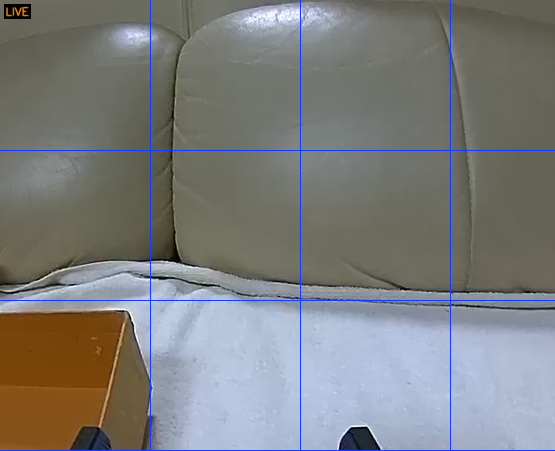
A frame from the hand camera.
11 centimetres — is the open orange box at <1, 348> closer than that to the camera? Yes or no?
No.
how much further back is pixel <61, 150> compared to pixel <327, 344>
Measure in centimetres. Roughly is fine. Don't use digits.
Nine centimetres.
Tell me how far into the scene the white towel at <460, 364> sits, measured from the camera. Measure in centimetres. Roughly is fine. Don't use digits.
Thirty centimetres.
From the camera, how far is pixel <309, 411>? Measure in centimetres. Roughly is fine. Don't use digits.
Twenty-seven centimetres.
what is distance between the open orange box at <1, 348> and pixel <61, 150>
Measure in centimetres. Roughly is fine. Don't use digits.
Twenty-two centimetres.
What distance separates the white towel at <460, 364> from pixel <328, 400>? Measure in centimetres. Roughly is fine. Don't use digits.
Ten centimetres.
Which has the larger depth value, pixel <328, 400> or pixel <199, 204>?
Pixel <199, 204>.
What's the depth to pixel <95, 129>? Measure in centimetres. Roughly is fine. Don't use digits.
Forty-three centimetres.
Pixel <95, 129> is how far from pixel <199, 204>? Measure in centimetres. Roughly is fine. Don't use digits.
Twelve centimetres.
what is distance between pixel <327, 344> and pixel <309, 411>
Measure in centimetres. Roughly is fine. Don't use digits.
Six centimetres.
